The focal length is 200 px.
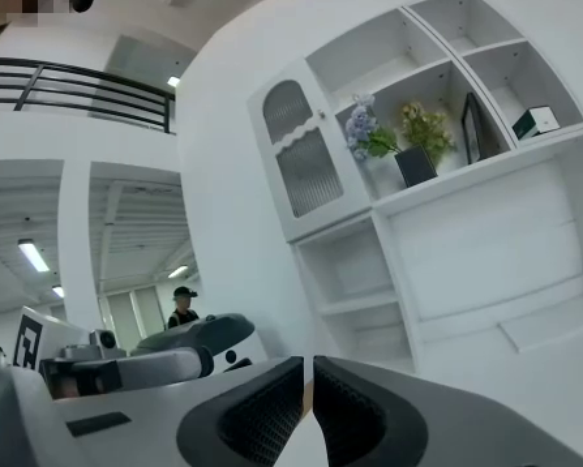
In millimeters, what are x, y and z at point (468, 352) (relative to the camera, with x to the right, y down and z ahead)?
(531, 351, 388)

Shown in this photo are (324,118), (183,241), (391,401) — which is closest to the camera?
(391,401)

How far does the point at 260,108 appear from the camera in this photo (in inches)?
29.21

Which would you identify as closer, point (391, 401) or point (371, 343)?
point (391, 401)

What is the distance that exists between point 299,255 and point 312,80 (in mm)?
604

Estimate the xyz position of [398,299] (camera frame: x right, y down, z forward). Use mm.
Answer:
(285, 173, 460)

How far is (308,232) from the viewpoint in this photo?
2.016ft

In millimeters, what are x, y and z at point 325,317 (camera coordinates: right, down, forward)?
(110, 281, 613)

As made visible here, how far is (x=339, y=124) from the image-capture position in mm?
557

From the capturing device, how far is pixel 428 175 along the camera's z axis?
45.6 cm

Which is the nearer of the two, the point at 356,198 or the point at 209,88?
the point at 356,198

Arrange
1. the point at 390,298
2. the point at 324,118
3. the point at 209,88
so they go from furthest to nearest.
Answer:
the point at 209,88 > the point at 324,118 > the point at 390,298

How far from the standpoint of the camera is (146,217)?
2676mm

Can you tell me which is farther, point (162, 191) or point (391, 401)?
point (162, 191)

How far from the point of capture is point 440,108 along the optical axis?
1.828 feet

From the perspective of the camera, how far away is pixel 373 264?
2.383 ft

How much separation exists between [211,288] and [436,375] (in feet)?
4.772

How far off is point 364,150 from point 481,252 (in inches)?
20.75

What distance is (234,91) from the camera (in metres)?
1.267

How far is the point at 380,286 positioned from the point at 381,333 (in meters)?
0.202

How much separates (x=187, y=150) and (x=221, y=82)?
0.644 metres

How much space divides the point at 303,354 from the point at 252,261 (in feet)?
1.937

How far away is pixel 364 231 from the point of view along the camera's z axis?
74.5cm
